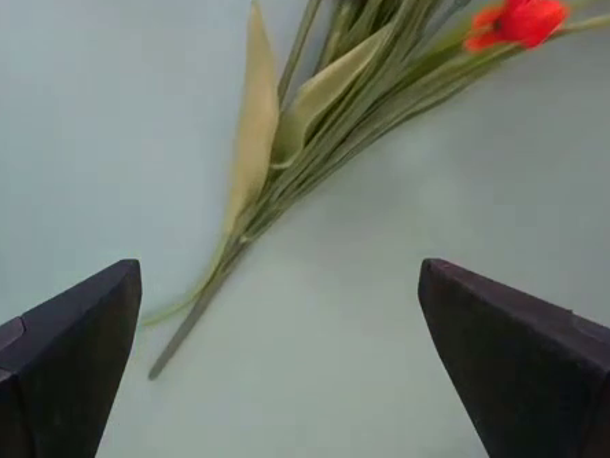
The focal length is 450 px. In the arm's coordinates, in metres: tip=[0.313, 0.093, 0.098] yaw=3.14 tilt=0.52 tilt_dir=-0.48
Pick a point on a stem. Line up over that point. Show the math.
Stem: pixel (313, 3)
Where the gripper would land: (376, 225)
Gap right in the picture ≈ -0.022 m
Gap up in the picture ≈ 0.089 m
Picture right, in the arm's axes = (cos(yaw), sin(yaw)) = (cos(3.14), sin(3.14)) = (-1.000, 0.002)
Picture up, in the arm's axes = (-sin(yaw), cos(yaw)) = (-0.002, -1.000)
Move = gap right × picture right + gap up × picture up = -0.022 × (-1.000, 0.002) + 0.089 × (-0.002, -1.000) = (0.022, -0.089) m
Target = tip + move = (0.313, 0.093) + (0.022, -0.089) = (0.335, 0.004) m
Distance to move = √(0.022² + (-0.089)²) = 0.092 m
Already lined up (within 0.02 m)? 0.092 ≥ 0.02, so no
